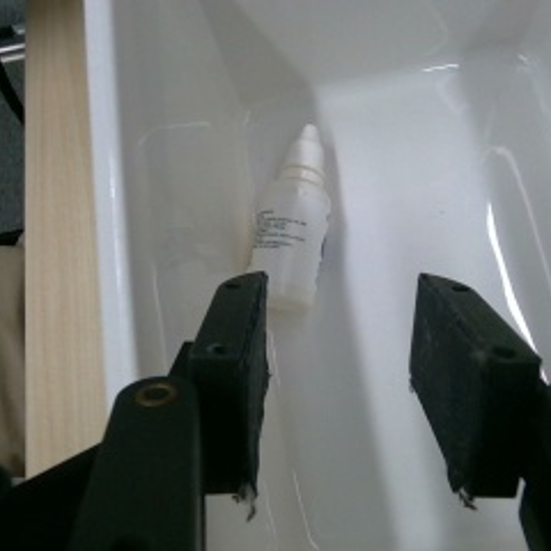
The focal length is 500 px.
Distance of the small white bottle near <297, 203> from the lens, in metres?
0.211 metres.
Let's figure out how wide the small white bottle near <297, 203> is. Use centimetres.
3.0 centimetres.
